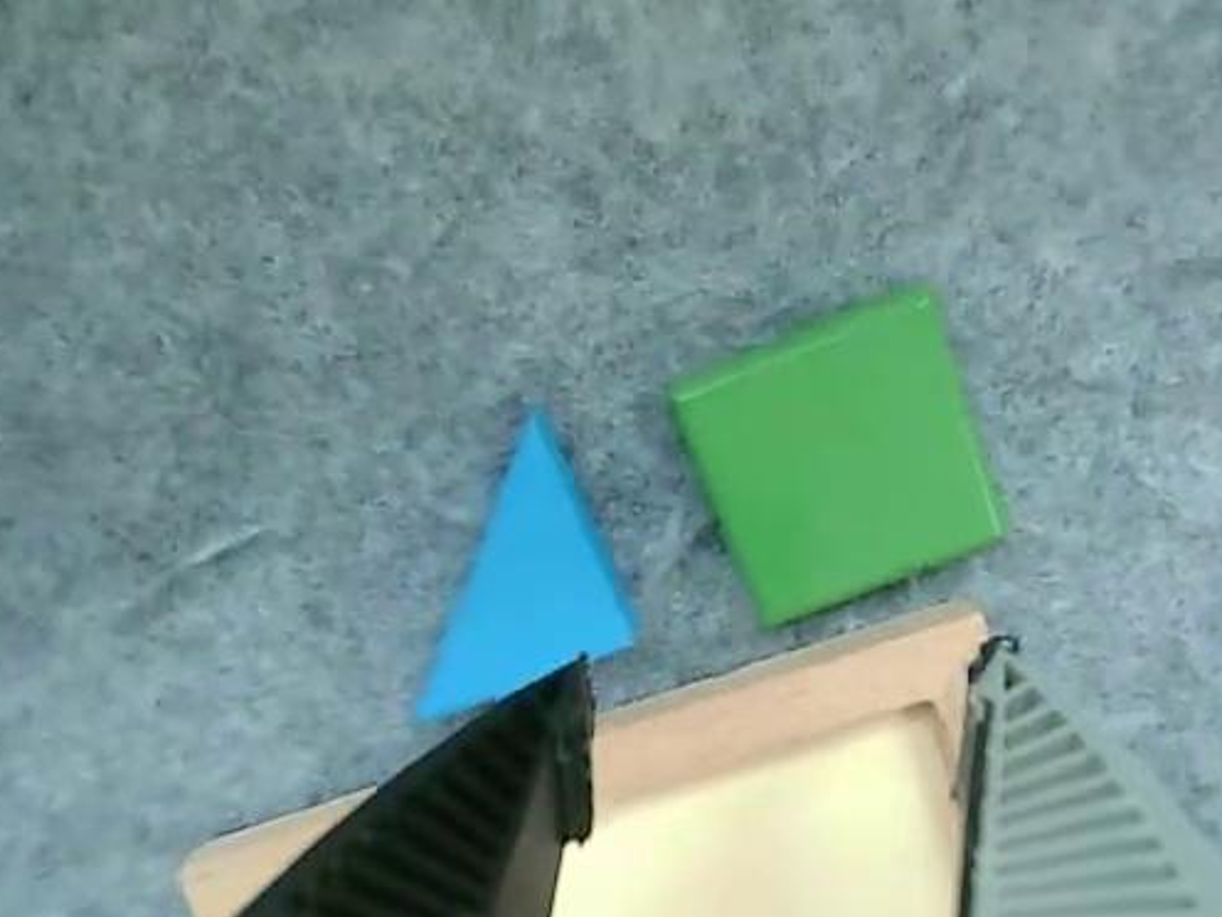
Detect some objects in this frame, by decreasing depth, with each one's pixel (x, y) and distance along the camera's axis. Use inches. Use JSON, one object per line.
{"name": "blue triangle block", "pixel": [540, 592], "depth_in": 5.9}
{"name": "green square block", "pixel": [838, 459], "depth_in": 5.7}

